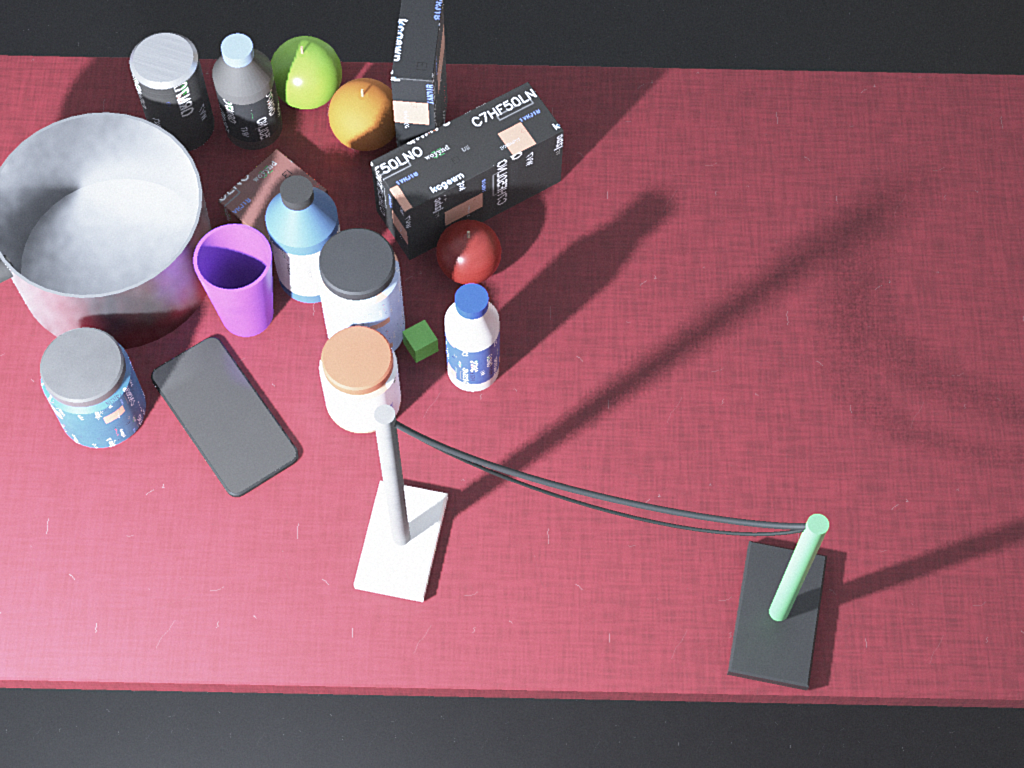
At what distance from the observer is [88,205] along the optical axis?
6.013 ft

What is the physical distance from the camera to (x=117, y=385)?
1646 millimetres

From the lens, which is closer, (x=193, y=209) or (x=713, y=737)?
(x=193, y=209)

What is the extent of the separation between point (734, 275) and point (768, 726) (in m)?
0.913

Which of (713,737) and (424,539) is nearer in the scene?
(424,539)

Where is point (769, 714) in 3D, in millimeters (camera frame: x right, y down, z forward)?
(353, 454, 2512)

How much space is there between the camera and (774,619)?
5.388 feet

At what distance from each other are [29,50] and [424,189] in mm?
1461

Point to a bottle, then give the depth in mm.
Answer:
(247,94), 1779 mm

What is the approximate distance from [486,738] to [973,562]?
0.986m

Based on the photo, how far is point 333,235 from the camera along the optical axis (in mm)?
1709

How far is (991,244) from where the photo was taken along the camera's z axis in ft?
5.989

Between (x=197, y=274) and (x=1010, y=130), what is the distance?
842 mm

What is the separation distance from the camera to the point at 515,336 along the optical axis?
1778 millimetres

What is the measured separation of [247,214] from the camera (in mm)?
1802

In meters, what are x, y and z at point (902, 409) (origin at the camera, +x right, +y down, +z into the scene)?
(0.373, 0.024, 1.748)

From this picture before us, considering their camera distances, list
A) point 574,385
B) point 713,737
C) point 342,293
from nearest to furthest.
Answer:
point 342,293 → point 574,385 → point 713,737

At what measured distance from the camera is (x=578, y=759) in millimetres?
2484
